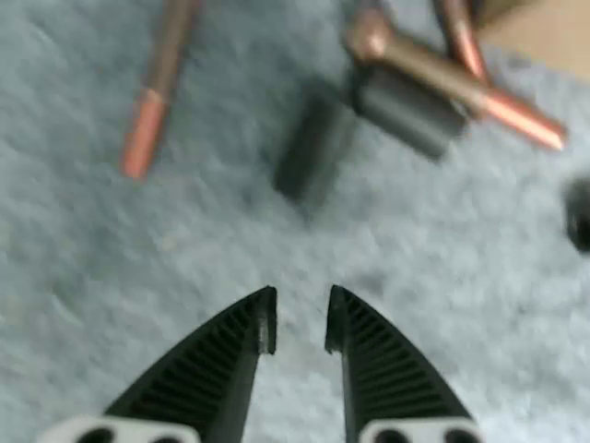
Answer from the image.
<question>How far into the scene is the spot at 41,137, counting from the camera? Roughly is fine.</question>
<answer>6 inches</answer>
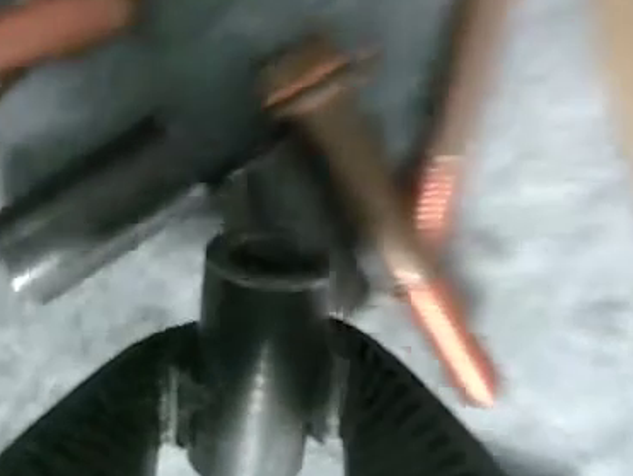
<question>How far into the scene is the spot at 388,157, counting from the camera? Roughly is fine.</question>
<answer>6 inches</answer>
